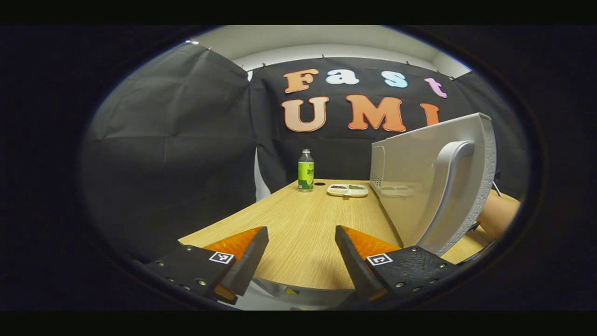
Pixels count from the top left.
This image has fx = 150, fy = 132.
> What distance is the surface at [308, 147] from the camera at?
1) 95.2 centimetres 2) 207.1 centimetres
1
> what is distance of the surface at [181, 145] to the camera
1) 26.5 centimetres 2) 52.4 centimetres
2
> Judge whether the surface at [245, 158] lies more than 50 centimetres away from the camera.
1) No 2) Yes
2
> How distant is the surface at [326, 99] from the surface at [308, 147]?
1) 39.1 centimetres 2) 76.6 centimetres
1
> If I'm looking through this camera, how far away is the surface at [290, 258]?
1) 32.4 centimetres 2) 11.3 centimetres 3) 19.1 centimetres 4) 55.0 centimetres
3
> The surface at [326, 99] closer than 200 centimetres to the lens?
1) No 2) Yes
2
